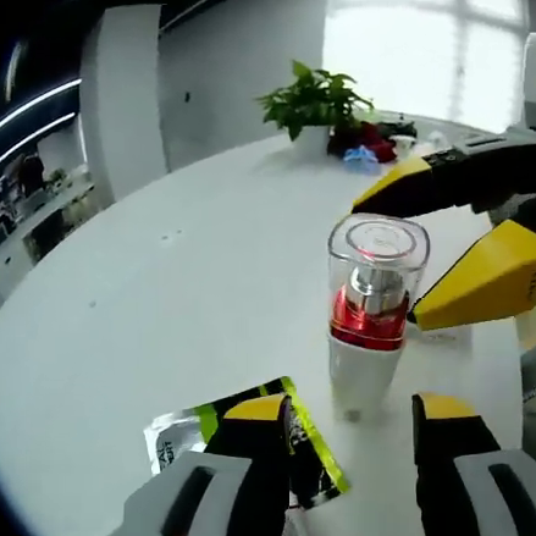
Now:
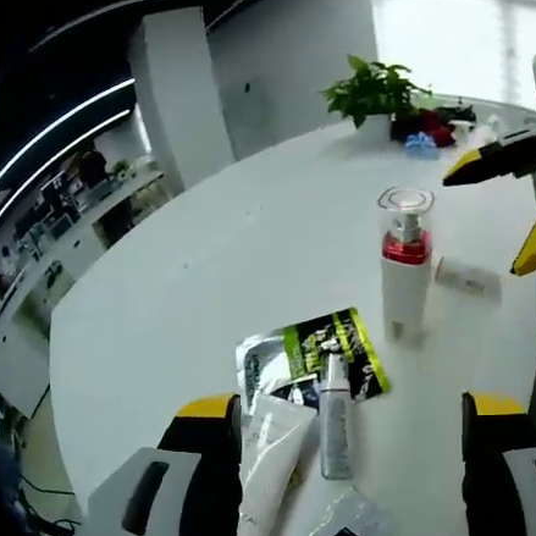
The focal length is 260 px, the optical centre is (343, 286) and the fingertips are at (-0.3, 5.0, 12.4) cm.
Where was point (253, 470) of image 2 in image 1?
out of view
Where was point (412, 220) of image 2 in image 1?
[386, 279]
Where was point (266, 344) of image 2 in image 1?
[179, 428]
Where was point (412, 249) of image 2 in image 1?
[381, 325]
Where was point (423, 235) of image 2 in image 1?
[401, 303]
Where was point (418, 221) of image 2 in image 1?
[398, 283]
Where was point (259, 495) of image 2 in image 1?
out of view
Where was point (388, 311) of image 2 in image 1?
[340, 392]
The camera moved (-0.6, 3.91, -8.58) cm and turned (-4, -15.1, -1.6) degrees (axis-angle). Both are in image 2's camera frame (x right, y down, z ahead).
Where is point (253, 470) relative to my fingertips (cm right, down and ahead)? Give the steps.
Same point in image 1: out of view, so can't triangulate
Estimated depth ≈ 17.1 cm
Right of the camera ≈ -7.7 cm
Down from the camera ≈ 15.8 cm
From the fingertips = (right, down, depth) - fingertips = (-7.7, 15.8, 17.1) - (-0.3, 5.0, 12.4) = (-7.4, 10.8, 4.7) cm
Between the fingers? no
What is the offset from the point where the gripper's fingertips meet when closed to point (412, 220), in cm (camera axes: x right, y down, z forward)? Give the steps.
Same point in image 1: (386, 279)
Lens distortion: small
Without the rotation = (386, 279) rotated by (4, 15.1, 1.6) degrees = (462, 262)
Shift in x = 462 - 412 = 50 px
Pixels from centre = 462 - 343 = 119 px
Depth = (focal length * move right - pixels from centre * move ahead) / shift = (260 * (-0.6) - 119 * (-8.58)) / 50 = (-156 - (-1021.02)) / 50 = 865.02 / 50 = 17.3 cm
Right of the camera ≈ 4.8 cm
Down from the camera ≈ -4.6 cm
From the fingertips = (right, down, depth) - fingertips = (4.8, -4.6, 17.3) - (-0.3, 5.0, 12.4) = (5.1, -9.6, 4.9) cm
Between the fingers? no
